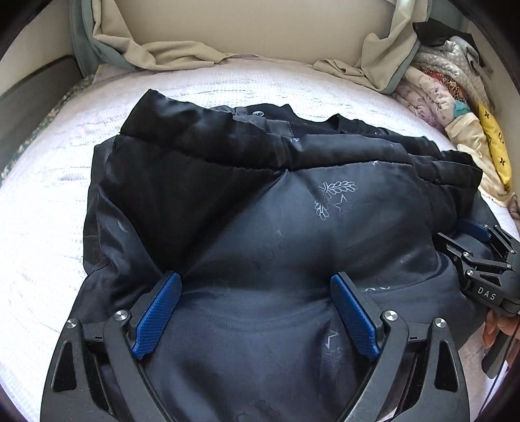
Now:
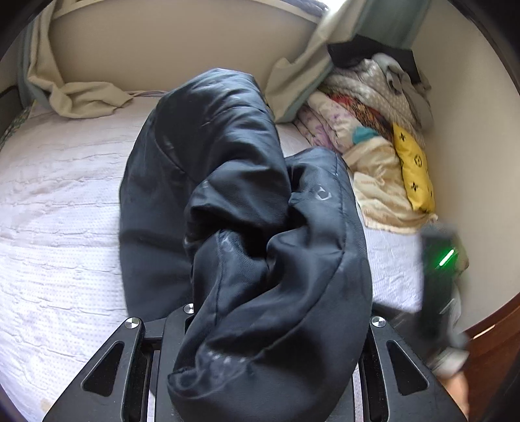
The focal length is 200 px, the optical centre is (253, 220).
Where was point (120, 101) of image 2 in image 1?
[217, 57]
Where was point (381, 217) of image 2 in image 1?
[486, 187]
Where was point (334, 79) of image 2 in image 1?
[423, 56]
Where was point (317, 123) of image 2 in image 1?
[418, 96]
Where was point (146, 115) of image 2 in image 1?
[257, 69]
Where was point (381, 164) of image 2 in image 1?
[477, 138]
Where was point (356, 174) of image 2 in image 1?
[460, 145]
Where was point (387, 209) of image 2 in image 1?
[489, 180]
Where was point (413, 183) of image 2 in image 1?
[501, 159]
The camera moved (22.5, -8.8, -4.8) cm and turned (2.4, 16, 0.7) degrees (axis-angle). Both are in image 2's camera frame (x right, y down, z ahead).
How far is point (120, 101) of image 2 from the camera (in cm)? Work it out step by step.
Same point in image 1: (217, 57)
Lens distortion: too large to triangulate
Depth ≈ 51.7 cm
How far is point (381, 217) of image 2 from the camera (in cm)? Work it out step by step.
Same point in image 1: (486, 187)
Lens distortion: too large to triangulate
Depth ≈ 50.8 cm
